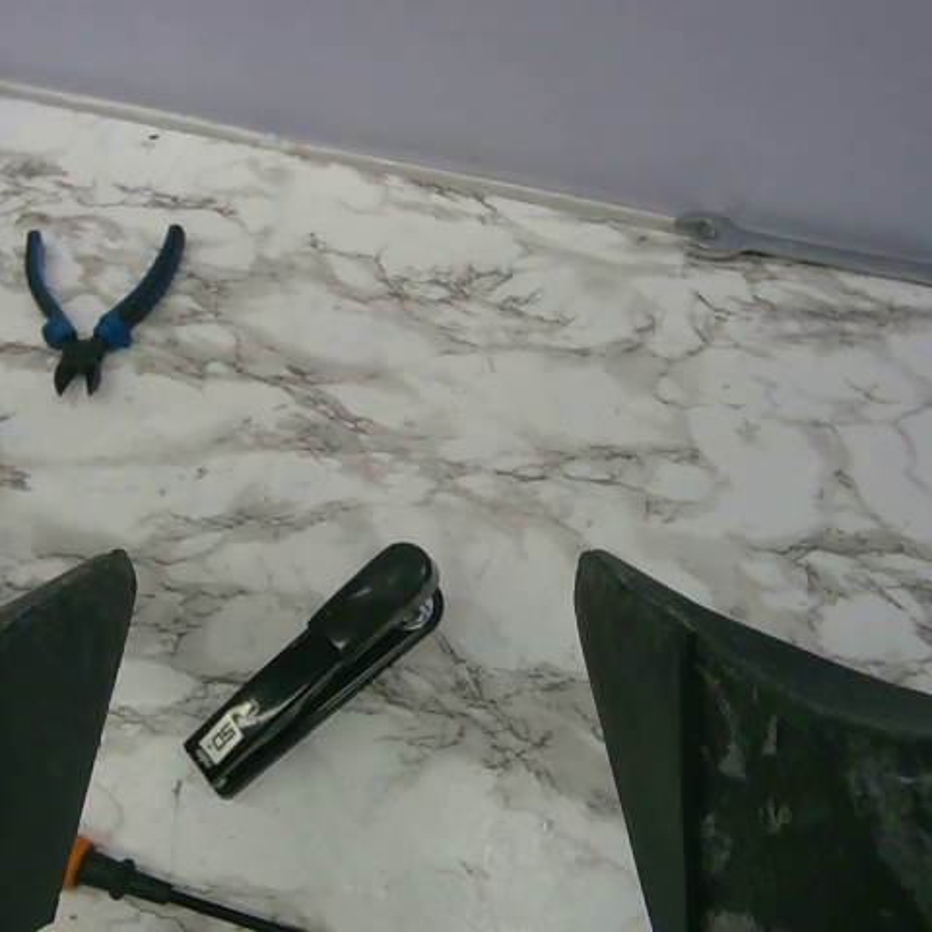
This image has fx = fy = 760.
Q1. How far away from the viewer does the slim black stapler sit? (in inches)
A1. Approx. 13.9 inches

Q2. What's the physical length of the slim black stapler? (in inches)
A2. Approx. 5.7 inches

